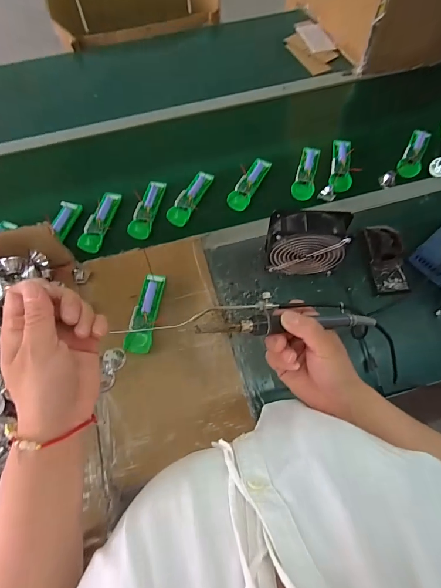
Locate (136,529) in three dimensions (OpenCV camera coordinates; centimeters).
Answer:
(-5.9, 16.6, 23.2)

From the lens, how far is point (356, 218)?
823 mm

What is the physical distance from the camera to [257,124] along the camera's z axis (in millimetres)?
1274

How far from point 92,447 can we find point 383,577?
49.6cm

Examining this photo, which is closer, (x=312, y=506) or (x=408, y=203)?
(x=312, y=506)

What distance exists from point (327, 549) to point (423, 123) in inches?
51.11

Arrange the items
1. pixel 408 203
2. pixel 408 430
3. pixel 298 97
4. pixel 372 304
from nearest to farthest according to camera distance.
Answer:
pixel 408 430
pixel 372 304
pixel 408 203
pixel 298 97

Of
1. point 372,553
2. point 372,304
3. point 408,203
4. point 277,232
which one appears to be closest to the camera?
point 372,553

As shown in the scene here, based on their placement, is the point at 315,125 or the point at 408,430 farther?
the point at 315,125

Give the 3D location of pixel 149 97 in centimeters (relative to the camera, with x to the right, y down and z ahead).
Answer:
(-26.8, -74.0, 124.3)

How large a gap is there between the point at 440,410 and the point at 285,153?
110.4 cm

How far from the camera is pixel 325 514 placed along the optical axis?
201 mm

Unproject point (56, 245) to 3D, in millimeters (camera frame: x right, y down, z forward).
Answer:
(-326, -96, 656)

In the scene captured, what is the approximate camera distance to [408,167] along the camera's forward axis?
2.471ft

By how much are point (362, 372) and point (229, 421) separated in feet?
0.869

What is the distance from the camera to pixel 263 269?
0.703m

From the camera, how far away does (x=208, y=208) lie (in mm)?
1402

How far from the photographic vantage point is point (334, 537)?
0.620 feet

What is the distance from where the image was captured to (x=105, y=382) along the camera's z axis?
0.599 meters

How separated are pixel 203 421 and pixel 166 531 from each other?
14.81 inches

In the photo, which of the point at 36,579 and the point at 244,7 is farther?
the point at 244,7

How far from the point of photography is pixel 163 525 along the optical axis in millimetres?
226

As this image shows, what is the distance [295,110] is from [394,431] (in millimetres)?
1163
